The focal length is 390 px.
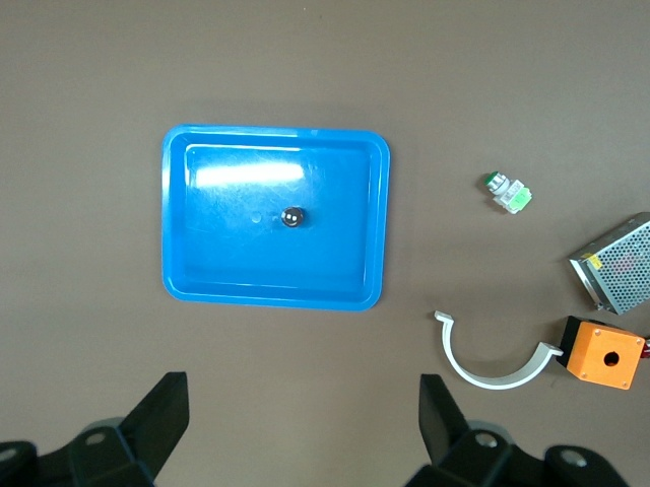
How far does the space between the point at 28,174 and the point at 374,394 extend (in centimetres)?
65.1

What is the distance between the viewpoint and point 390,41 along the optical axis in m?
0.566

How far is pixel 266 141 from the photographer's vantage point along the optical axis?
0.577 meters

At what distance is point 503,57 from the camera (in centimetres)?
56.1

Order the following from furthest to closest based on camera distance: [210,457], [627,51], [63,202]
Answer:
[210,457], [63,202], [627,51]

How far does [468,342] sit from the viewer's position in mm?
616

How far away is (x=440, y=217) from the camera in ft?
1.949

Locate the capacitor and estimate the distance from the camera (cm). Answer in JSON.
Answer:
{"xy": [293, 215], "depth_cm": 56.3}

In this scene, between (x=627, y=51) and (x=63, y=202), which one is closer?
(x=627, y=51)

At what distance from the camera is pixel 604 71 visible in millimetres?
557

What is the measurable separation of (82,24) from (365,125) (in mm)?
447

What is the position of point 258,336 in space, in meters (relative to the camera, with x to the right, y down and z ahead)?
(-0.112, 0.142, 0.631)

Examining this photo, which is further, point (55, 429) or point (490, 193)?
point (55, 429)

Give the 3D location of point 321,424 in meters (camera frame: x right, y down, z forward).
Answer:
(-0.011, 0.291, 0.645)

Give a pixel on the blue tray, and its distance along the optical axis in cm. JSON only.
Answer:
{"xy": [376, 224], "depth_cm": 57.9}

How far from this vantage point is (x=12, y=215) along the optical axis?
62.5 centimetres

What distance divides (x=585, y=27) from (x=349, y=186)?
0.398 metres

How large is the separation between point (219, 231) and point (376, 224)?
9.50 inches

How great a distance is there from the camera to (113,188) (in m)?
0.612
